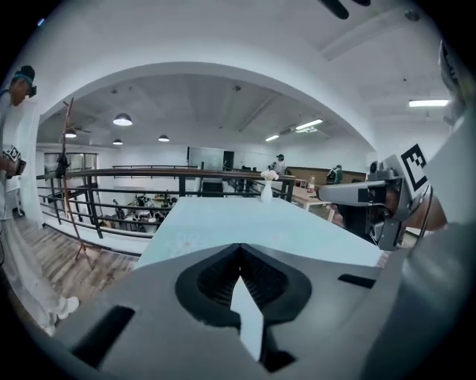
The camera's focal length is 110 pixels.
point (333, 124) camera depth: 339 cm
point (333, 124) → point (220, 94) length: 460 cm
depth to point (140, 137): 455 cm
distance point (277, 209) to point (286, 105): 424 cm
